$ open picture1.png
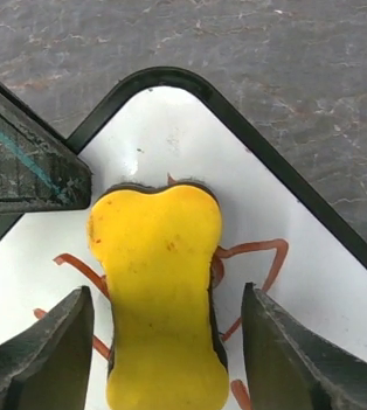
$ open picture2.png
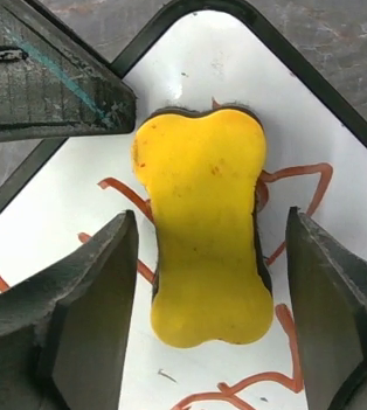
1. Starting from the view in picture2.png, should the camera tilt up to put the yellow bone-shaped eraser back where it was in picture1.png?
yes
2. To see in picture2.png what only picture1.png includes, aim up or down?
up
